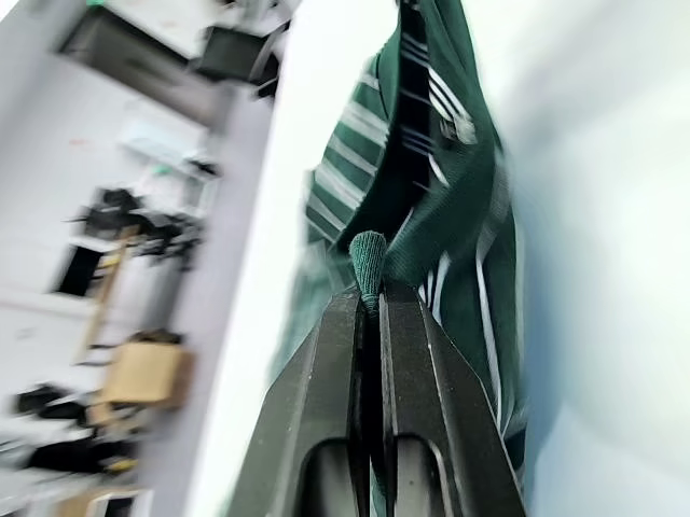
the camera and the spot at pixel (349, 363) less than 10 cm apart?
yes
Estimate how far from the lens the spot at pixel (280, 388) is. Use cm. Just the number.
6.1
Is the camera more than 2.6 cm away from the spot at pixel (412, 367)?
yes
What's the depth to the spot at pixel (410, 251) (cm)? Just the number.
11.5
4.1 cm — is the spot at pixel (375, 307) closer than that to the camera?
no
